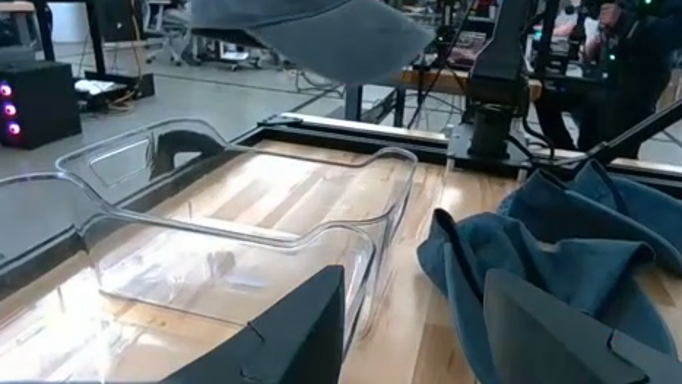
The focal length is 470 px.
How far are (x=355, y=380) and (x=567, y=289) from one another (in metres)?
0.19

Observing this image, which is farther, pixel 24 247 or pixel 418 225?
pixel 418 225

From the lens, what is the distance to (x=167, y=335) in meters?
0.35

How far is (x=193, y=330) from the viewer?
1.184 ft

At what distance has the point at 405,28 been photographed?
404 mm

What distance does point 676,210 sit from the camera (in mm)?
515

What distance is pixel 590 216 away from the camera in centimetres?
46.2

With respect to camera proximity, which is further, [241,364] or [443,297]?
[443,297]

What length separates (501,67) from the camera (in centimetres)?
66.0

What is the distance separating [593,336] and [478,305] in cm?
29.8

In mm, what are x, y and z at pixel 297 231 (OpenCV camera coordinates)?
(-46, 43, 519)

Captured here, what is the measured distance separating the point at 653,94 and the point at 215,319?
7.052 ft

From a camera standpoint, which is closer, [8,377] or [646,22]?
[8,377]

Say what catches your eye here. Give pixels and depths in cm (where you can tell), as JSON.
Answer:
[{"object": "grey hat", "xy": [300, 9], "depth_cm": 39.3}, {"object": "bin", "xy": [247, 228]}]

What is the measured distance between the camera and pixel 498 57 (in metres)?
0.66

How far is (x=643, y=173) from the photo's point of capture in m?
0.71

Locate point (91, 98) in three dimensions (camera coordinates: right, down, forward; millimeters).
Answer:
(-2008, -751, 4023)

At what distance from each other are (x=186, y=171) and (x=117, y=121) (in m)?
3.54
